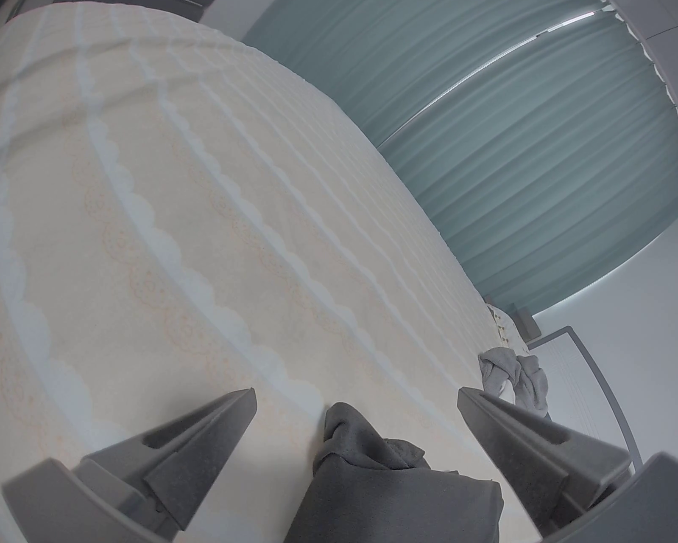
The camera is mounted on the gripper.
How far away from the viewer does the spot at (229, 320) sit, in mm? approximately 110 mm
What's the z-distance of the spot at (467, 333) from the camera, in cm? approximately 46.7 cm
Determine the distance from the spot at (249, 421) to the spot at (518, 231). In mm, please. approximately 1688 mm
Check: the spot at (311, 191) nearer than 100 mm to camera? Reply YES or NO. NO
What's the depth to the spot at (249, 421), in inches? approximately 3.3 in
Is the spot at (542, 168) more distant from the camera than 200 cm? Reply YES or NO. NO
